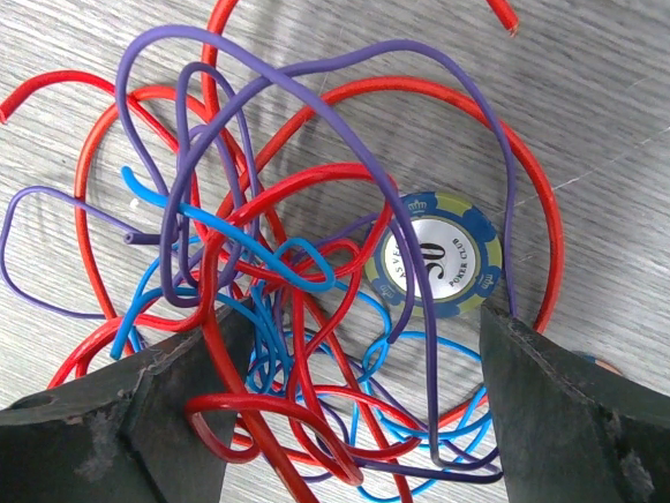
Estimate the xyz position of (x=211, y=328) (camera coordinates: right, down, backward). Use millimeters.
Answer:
(-26, 17, -110)

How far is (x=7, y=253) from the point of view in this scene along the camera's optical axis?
0.633ft

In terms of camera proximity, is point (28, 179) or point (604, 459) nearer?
point (604, 459)

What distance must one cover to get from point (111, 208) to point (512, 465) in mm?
143

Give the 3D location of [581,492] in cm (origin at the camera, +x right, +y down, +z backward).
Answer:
(3.8, 3.7, -7.3)

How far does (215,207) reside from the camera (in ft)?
0.516

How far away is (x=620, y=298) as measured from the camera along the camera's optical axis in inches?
5.24

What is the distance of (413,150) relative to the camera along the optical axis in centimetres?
13.1

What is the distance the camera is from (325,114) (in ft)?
0.327

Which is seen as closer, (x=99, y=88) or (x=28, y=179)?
(x=99, y=88)

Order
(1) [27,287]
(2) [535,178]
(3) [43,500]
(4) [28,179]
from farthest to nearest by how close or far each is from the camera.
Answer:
(1) [27,287]
(4) [28,179]
(2) [535,178]
(3) [43,500]

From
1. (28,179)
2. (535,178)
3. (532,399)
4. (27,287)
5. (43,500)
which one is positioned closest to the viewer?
(43,500)

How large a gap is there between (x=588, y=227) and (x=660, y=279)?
25 mm

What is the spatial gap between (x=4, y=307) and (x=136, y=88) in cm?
12.0

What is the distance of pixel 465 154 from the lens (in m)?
0.128

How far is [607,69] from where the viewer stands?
0.359 feet

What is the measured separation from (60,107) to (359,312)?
110 mm

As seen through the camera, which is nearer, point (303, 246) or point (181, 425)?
point (181, 425)

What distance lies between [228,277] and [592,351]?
0.352ft

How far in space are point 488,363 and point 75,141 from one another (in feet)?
0.462

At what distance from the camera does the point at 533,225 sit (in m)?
0.131

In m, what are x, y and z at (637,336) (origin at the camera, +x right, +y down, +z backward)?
(0.088, 0.025, -0.137)

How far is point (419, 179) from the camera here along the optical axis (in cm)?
13.4
